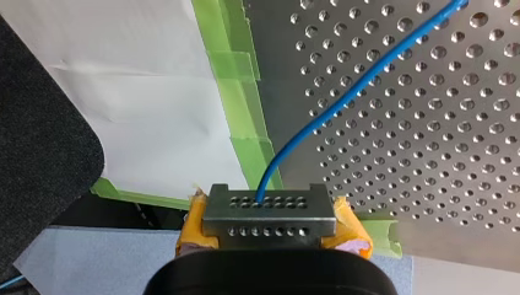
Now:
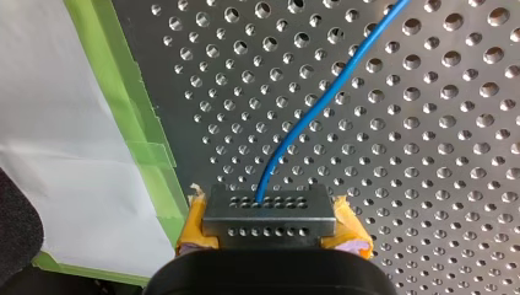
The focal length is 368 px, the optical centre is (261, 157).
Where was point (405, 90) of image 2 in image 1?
out of view
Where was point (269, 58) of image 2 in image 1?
out of view
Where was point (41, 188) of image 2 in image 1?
[104, 111]
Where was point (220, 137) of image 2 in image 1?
[318, 41]
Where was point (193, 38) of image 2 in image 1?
out of view
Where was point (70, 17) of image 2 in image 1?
out of view
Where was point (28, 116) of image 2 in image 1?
[98, 27]
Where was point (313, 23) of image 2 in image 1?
out of view
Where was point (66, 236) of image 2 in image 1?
[128, 162]
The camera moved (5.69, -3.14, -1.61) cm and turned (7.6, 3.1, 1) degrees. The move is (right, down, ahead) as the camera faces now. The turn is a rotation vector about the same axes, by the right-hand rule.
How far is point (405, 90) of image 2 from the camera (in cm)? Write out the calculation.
Same point in image 1: out of view, so can't triangulate
Depth: about 22.1 cm
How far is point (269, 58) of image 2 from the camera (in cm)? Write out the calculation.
Same point in image 1: out of view, so can't triangulate
Depth: about 23.4 cm
